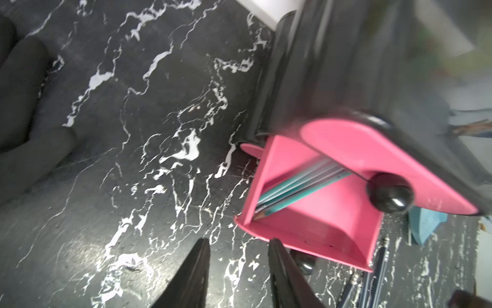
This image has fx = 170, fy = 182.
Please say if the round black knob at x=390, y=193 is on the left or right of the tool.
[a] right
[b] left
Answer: [a] right
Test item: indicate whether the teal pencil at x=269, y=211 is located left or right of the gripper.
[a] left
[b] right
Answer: [b] right
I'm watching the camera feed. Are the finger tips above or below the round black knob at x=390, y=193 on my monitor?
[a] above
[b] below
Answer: [b] below
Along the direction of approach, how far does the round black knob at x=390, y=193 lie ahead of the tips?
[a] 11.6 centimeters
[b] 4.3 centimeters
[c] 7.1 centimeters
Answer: [b] 4.3 centimeters
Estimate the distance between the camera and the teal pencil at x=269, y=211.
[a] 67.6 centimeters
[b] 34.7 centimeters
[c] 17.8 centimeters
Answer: [c] 17.8 centimeters
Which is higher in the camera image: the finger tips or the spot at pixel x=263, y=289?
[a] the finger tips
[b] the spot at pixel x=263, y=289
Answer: [a] the finger tips
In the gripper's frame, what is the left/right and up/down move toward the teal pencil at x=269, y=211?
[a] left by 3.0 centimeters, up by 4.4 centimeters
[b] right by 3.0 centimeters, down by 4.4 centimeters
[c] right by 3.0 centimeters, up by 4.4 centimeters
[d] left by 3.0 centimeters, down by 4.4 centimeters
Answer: [b] right by 3.0 centimeters, down by 4.4 centimeters
